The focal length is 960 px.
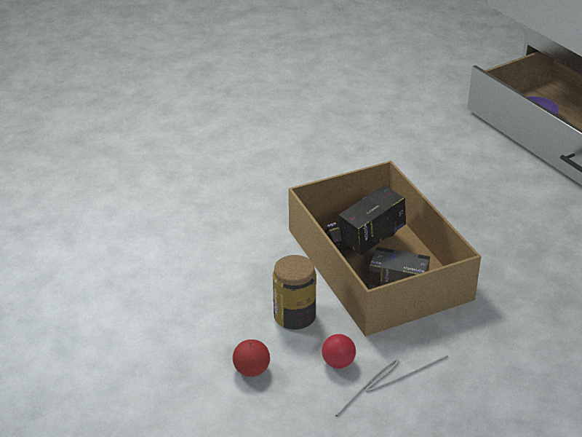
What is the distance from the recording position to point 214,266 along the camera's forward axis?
2119mm

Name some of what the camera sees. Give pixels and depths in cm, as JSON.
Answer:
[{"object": "jar", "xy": [295, 292], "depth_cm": 188.8}, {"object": "box", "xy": [372, 219], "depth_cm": 198.4}]

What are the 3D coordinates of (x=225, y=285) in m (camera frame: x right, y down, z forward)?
(-0.140, 0.143, 2.069)

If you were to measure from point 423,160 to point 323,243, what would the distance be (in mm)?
528

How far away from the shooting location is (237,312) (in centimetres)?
200.2

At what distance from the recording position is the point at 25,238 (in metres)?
2.20

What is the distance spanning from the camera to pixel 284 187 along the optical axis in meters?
2.35

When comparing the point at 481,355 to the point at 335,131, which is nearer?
the point at 481,355

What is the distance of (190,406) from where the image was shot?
70.85 inches

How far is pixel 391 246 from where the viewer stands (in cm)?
216.1

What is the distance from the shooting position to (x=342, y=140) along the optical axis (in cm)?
251.1

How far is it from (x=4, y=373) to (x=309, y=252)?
68.9cm

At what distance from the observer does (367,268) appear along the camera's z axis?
2103mm

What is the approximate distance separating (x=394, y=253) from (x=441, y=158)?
0.50 metres

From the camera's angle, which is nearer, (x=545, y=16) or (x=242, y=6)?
(x=545, y=16)

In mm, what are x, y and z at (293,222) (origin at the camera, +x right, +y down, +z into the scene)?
(6, 9, 2171)

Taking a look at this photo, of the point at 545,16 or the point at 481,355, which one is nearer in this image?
the point at 481,355

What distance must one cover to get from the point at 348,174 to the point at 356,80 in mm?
649
